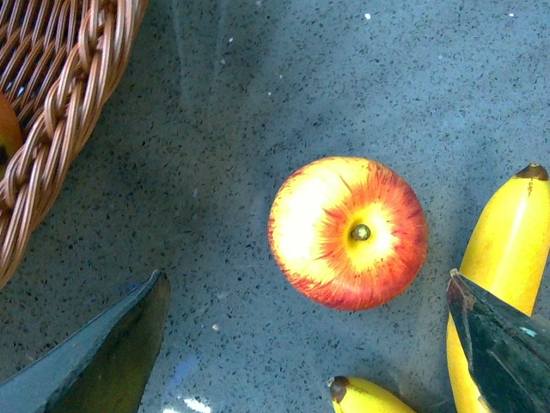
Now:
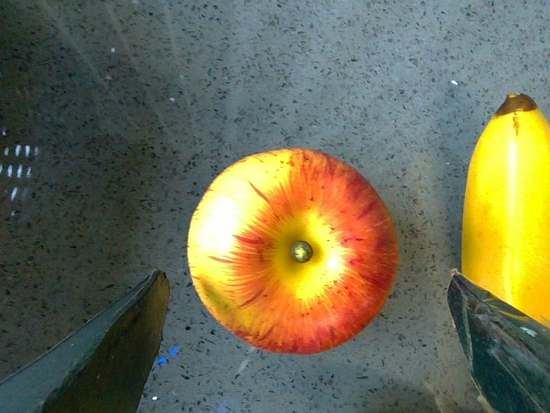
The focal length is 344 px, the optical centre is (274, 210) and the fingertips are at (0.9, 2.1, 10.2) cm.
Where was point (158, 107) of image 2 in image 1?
[257, 97]
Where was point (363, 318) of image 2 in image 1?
[394, 290]
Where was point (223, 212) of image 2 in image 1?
[317, 191]
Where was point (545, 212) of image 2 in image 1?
[532, 259]
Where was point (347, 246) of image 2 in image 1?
[395, 236]
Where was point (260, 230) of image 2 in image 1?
[341, 210]
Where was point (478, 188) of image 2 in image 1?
[486, 227]
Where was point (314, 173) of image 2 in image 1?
[383, 179]
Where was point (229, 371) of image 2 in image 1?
[263, 319]
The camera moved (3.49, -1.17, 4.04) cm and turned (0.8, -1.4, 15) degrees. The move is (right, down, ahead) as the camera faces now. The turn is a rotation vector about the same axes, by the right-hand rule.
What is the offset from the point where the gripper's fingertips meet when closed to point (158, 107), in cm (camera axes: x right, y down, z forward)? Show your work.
In image 1: (257, 97)
Lens distortion: small
Corrected for the turn = (257, 97) rotated by (-0.8, 1.4, -15) degrees = (238, 110)
Disparity in x = 238 - 158 = 80 px
Pixels from centre = 238 - 274 = -36 px
Depth = (focal length * move right - pixels from centre * move ahead) / disparity = (344 * 3.49 - (-36) * 4.04) / 80 = (1200.56 - (-145.44)) / 80 = 1346 / 80 = 16.8 cm
Right of the camera = (x - centre x) * depth / focal length = (158 - 274) * 16.8 / 344 = -5.7 cm
Down from the camera = (y - centre y) * depth / focal length = (107 - 210) * 16.8 / 344 = -5.0 cm
Offset = (right, down, depth) - fingertips = (-5.7, -5.0, 16.8) - (0.9, 2.1, 10.2) = (-6.6, -7.1, 6.6) cm
Would closing now pinch that exact spot? no
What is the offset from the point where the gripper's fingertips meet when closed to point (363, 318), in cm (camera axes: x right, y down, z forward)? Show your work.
In image 1: (394, 290)
Lens distortion: small
Corrected for the turn = (394, 290) rotated by (-0.8, 1.4, -15) degrees = (421, 260)
Disparity in x = 421 - 363 = 58 px
Pixels from centre = 421 - 274 = 147 px
Depth = (focal length * move right - pixels from centre * move ahead) / disparity = (344 * 3.49 - 147 * 4.04) / 58 = (1200.56 - 593.88) / 58 = 606.68 / 58 = 10.5 cm
Right of the camera = (x - centre x) * depth / focal length = (363 - 274) * 10.5 / 344 = 2.7 cm
Down from the camera = (y - centre y) * depth / focal length = (318 - 210) * 10.5 / 344 = 3.3 cm
Offset = (right, down, depth) - fingertips = (2.7, 3.3, 10.5) - (0.9, 2.1, 10.2) = (1.8, 1.2, 0.3) cm
Would closing now pinch that exact spot? maybe
